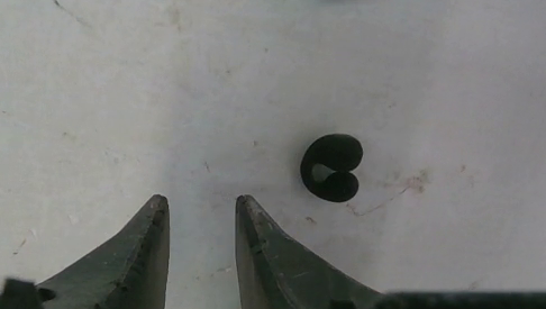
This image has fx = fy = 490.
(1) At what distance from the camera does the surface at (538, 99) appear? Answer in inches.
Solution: I'd estimate 9.3 in.
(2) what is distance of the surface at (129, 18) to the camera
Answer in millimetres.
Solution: It's 147 mm away.
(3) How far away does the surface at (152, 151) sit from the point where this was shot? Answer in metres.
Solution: Its depth is about 0.162 m.
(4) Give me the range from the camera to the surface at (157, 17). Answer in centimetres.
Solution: Maybe 15.1 cm.
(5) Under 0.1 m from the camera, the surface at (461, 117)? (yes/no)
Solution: No.
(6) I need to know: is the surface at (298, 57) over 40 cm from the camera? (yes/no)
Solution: No.
